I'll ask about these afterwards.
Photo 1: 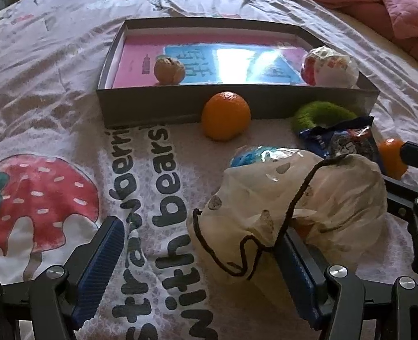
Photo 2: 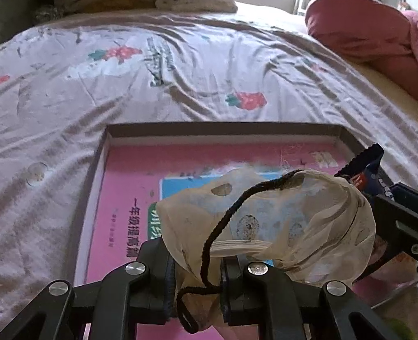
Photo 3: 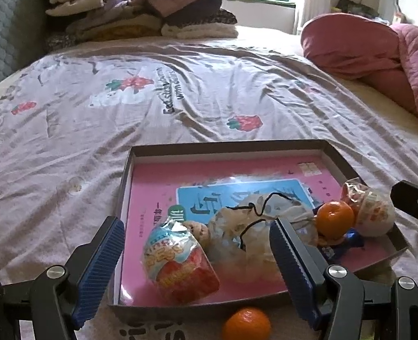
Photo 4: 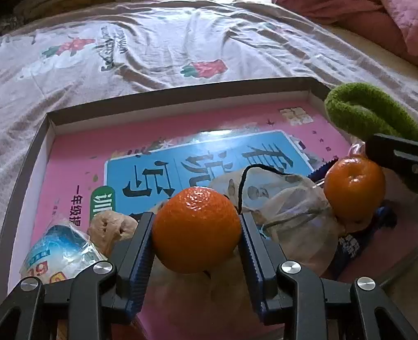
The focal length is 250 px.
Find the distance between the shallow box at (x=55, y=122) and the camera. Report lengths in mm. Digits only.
222
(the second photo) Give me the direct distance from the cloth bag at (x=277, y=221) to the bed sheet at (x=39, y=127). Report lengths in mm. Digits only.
319
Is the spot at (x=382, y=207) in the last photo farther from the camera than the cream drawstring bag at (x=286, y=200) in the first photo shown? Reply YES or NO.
YES
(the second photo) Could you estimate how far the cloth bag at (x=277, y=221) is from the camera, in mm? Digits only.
91
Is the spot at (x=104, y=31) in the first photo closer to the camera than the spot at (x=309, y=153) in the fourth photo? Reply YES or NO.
NO
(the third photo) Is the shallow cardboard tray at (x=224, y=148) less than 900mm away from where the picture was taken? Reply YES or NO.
YES
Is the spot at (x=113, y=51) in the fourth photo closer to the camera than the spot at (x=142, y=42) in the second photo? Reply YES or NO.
YES
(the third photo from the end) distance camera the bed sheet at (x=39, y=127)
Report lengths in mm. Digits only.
277
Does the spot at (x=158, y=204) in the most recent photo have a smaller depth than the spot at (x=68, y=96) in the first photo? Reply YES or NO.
YES
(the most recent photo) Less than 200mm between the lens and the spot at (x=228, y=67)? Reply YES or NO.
NO
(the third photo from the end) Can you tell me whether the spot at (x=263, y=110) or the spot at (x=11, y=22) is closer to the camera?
spot at (x=263, y=110)
